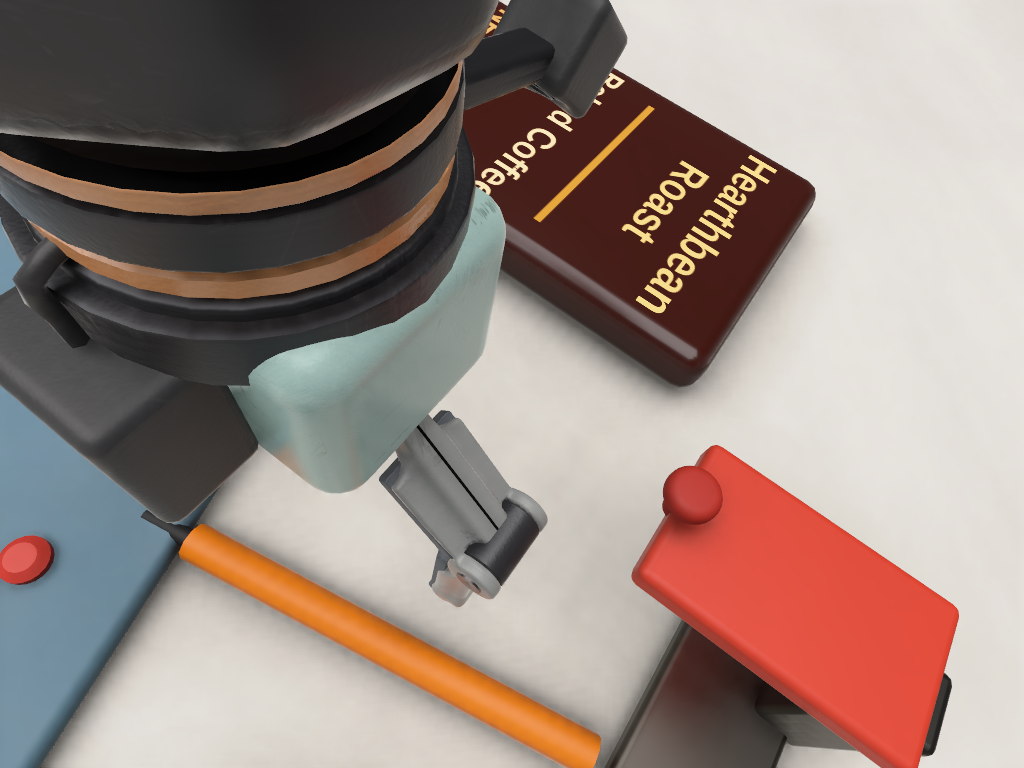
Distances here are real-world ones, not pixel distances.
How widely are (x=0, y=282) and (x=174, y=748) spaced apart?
20.0cm

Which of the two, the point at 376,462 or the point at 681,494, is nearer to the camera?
the point at 376,462

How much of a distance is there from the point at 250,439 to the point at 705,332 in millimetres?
216

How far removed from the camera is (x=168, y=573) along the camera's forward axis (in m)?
0.222

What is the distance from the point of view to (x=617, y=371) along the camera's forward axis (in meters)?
0.293

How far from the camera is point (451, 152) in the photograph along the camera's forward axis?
0.085 meters

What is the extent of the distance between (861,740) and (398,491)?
131 mm

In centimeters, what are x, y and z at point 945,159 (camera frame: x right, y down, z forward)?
(29.6, -15.4, 41.7)

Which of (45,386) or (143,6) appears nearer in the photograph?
(143,6)

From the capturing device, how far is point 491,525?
0.501 ft

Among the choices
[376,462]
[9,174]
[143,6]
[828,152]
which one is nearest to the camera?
[143,6]

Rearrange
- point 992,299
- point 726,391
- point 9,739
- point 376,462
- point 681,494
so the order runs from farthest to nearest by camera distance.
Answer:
point 992,299 > point 726,391 > point 9,739 > point 681,494 > point 376,462

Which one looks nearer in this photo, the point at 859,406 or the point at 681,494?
the point at 681,494

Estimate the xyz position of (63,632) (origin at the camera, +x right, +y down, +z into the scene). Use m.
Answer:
(-0.147, 0.081, 0.199)

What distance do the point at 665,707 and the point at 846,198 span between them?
32.3 cm

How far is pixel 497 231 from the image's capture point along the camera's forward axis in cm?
10.4

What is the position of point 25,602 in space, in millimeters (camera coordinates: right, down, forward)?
(-161, 72, 202)

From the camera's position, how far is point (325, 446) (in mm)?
98

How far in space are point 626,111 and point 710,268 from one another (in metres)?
0.113

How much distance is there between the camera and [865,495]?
0.925ft

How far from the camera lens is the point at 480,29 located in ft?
0.210

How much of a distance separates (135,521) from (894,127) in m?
0.507

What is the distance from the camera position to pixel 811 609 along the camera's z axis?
0.165m
